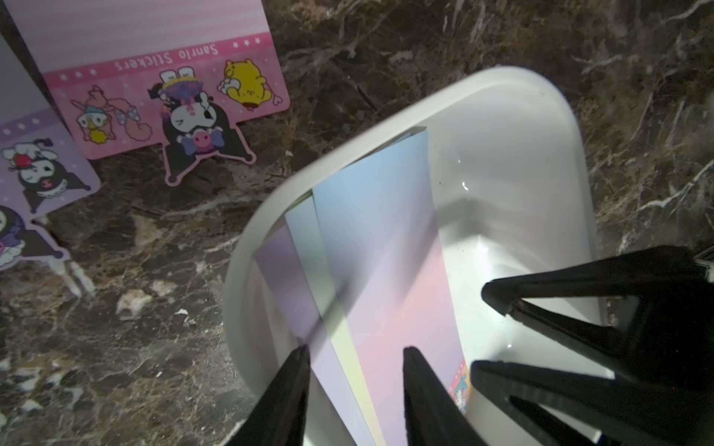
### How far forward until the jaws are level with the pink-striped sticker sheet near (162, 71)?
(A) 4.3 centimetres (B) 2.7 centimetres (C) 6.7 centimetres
(C) 6.7 centimetres

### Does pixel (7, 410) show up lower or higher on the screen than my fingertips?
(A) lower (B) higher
(A) lower

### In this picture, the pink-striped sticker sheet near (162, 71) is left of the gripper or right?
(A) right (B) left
(B) left

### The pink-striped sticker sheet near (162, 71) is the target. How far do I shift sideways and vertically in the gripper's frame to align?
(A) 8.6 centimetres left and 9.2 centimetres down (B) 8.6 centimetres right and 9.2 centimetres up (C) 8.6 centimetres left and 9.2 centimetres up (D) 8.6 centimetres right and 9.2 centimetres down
(C) 8.6 centimetres left and 9.2 centimetres up

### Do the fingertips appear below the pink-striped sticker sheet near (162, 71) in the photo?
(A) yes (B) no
(A) yes

